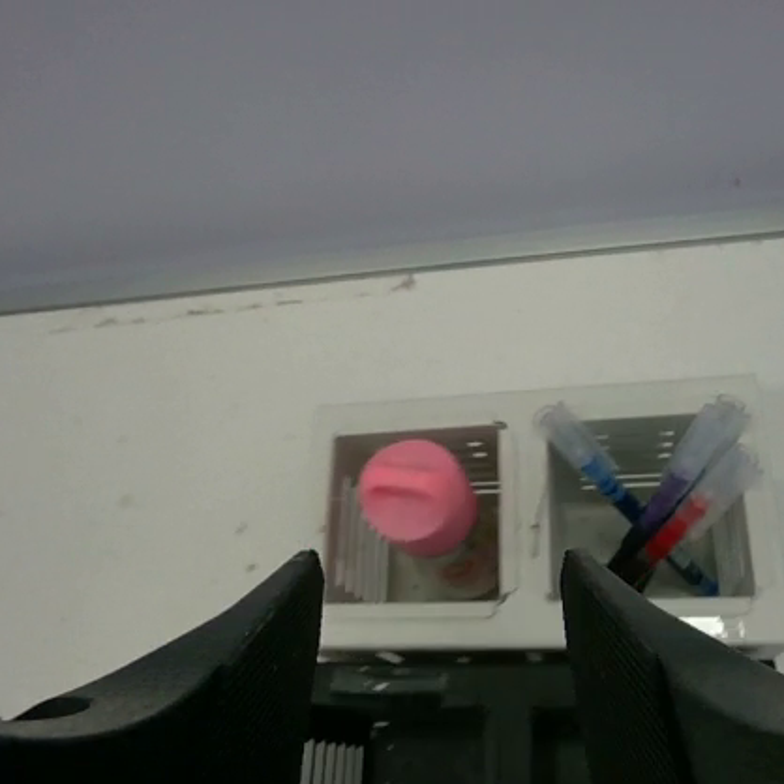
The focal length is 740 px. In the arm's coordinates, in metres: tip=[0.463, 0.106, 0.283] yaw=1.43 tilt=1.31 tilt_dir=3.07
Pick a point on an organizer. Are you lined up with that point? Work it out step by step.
Organizer: at (383, 604)
Going straight down, the gripper lands at: (532, 661)
Error right in the picture ≈ -0.058 m
Error up in the picture ≈ 0.023 m
Picture right, in the arm's axes = (cos(yaw), sin(yaw)) = (cos(1.43), sin(1.43)) = (0.140, 0.990)
Picture up, in the arm's axes = (-sin(yaw), cos(yaw)) = (-0.990, 0.140)
Move = error right * picture right + error up * picture up = -0.058 * (0.140, 0.990) + 0.023 * (-0.990, 0.140) = (-0.031, -0.054) m
New position = tip + move = (0.463, 0.106) + (-0.031, -0.054) = (0.432, 0.052) m
Length of the move = sqrt((-0.031)^2 + (-0.054)^2) = 0.062 m
Lined up (within 0.02 m)? 0.062 >= 0.02, so no
